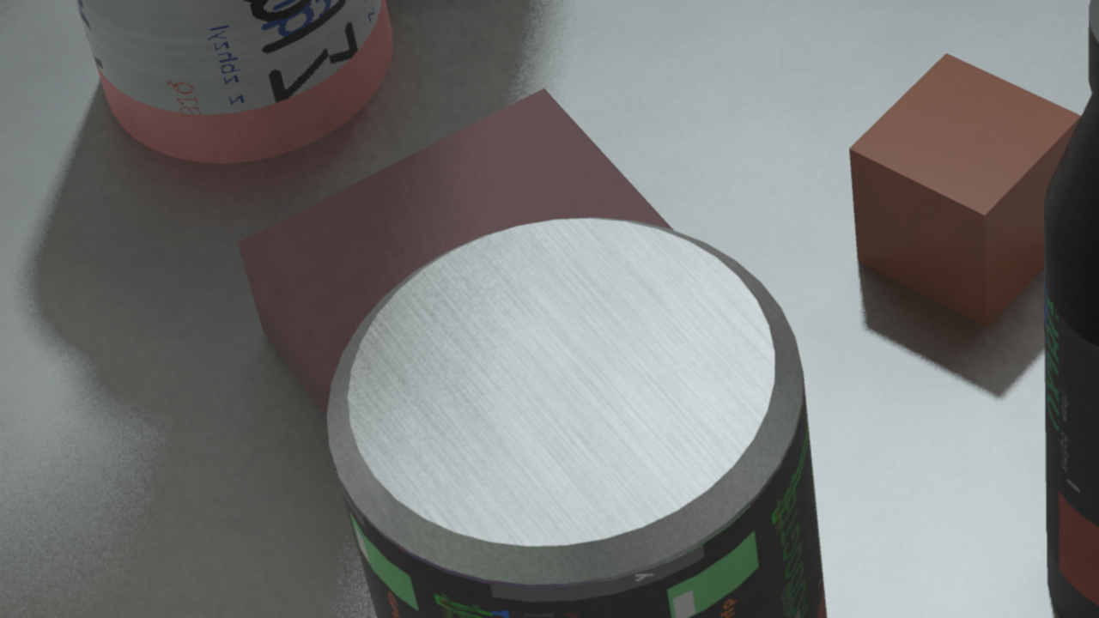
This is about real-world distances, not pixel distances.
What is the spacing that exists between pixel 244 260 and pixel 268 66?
5.4cm

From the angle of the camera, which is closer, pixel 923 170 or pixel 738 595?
pixel 738 595

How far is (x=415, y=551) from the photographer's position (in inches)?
17.99

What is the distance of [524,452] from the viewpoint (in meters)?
0.462

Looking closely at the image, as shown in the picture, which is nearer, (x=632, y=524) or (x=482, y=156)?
(x=632, y=524)

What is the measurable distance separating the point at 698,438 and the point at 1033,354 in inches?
6.46

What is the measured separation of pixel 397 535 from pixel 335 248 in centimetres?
15.9

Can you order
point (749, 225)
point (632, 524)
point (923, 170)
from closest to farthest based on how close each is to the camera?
point (632, 524) → point (923, 170) → point (749, 225)

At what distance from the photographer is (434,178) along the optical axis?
62.0cm

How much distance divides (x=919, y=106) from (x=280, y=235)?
13.0 centimetres

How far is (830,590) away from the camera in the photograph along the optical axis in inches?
22.62

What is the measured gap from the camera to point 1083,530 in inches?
21.04

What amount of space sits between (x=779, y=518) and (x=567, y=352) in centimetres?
4.1

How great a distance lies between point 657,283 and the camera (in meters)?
0.482

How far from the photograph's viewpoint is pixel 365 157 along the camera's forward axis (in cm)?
66.7

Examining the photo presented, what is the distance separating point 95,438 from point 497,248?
0.160m

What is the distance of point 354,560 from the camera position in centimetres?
59.3

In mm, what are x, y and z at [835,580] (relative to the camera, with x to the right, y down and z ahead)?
(54, 51, 576)

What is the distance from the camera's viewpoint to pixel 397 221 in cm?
61.3

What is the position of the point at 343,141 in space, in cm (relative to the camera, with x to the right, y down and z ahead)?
(-4.5, -3.7, 67.1)

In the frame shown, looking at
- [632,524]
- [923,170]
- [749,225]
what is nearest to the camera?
[632,524]

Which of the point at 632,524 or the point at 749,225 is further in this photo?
the point at 749,225

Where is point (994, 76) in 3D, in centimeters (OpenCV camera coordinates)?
(8.9, -4.6, 61.3)
